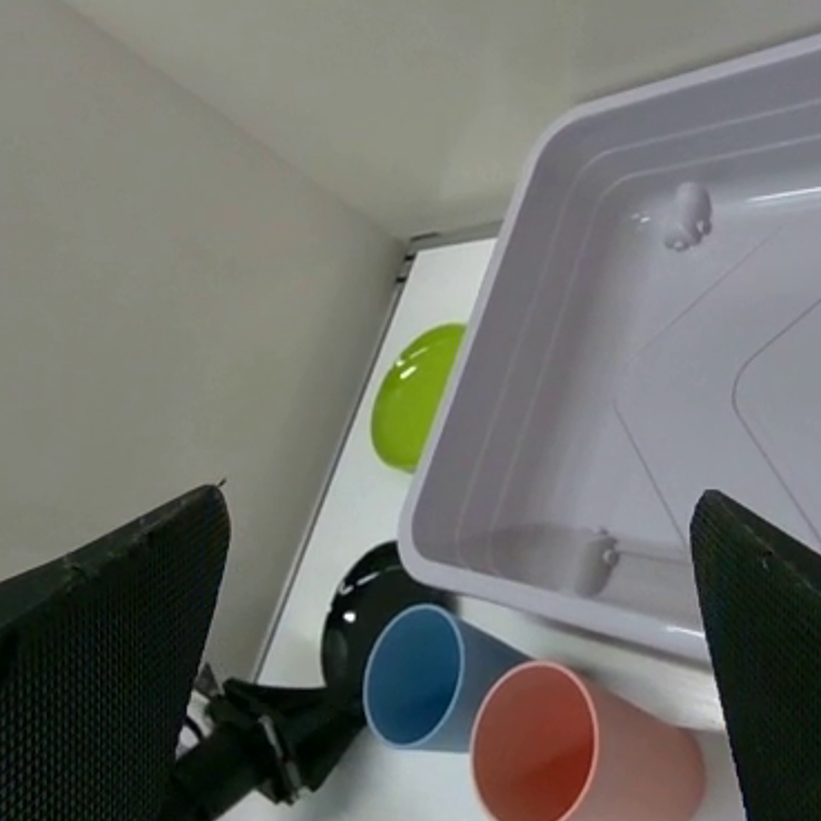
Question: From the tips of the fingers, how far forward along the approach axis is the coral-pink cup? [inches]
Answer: The approach-axis offset between the TCP and the coral-pink cup is 3.3 inches.

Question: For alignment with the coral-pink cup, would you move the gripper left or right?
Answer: Aligning the TCP with the coral-pink cup requires a shift to the right.

